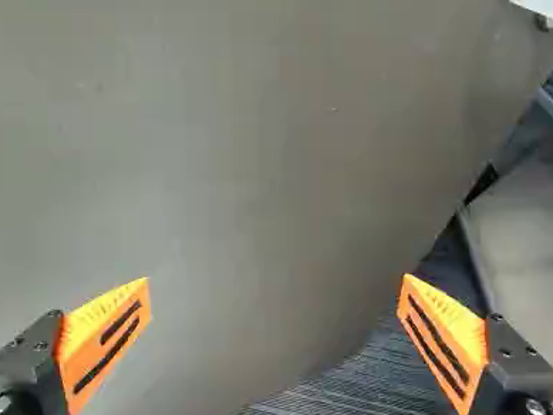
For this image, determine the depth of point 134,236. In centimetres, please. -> I'd say 33.2 centimetres.
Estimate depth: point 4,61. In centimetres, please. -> 19.5 centimetres, roughly.
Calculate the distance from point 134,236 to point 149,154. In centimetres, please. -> Roughly 9.7 centimetres in a straight line.
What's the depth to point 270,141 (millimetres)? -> About 325 millimetres from the camera.
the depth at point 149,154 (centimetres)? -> 27.9 centimetres or so.
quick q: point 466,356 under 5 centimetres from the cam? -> No
